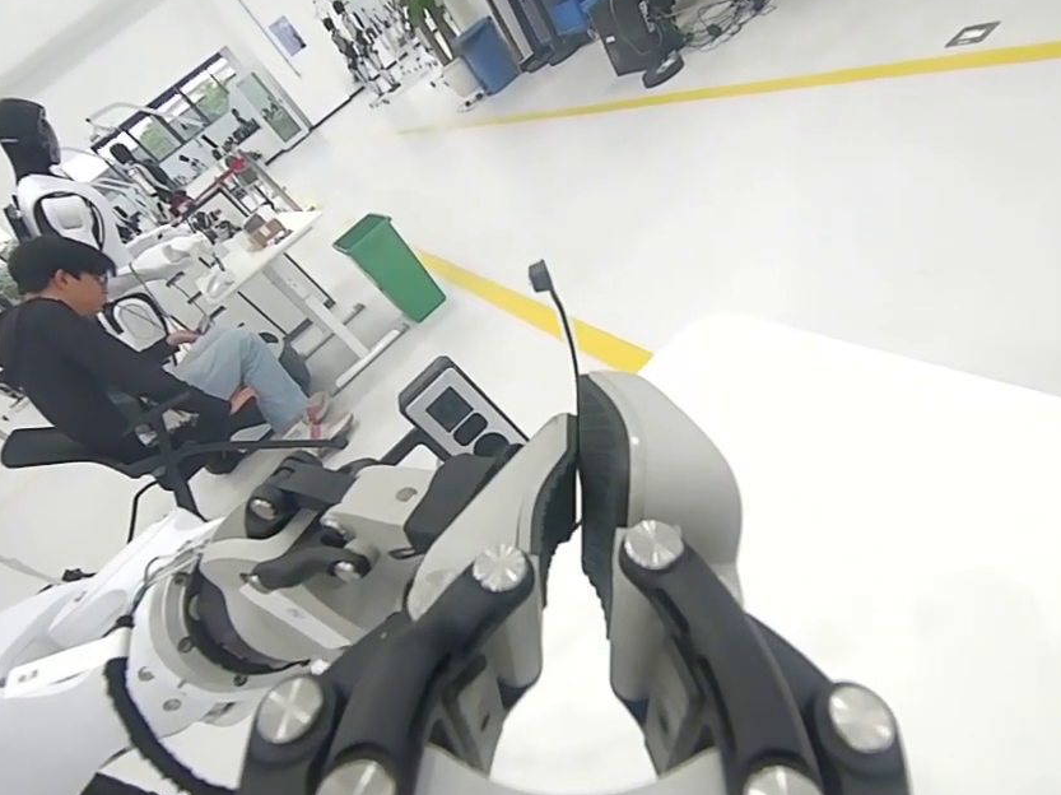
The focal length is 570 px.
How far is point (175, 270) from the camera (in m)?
2.24
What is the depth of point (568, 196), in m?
2.83
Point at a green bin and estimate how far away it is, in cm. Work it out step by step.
Position in the image: (370, 243)
Edge pixels: (354, 226), (436, 308)
Span in pixels = sqrt((436 - 354)^2 + (308 - 226)^2) = 116 px
True span ≈ 49.9 cm
Distance = focal length * true span / span in pixels = 570 * 49.9 / 116 = 245.2 cm
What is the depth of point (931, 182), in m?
1.58
